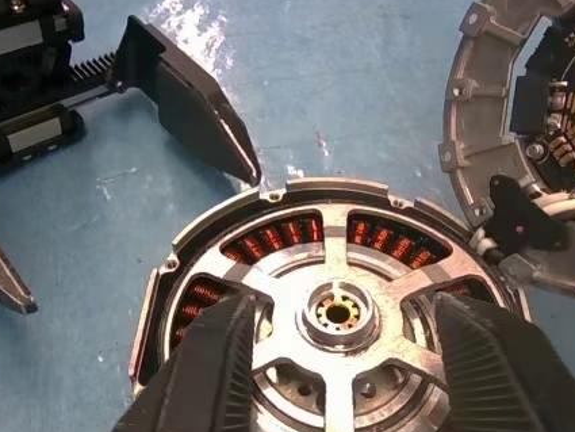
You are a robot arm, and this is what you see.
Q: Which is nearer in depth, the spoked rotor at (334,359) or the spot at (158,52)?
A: spoked rotor at (334,359)
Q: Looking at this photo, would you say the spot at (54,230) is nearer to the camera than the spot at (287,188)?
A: No.
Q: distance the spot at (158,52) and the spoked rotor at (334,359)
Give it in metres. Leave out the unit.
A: 0.127
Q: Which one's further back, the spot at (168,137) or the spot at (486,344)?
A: spot at (168,137)
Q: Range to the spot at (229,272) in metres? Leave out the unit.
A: 0.139
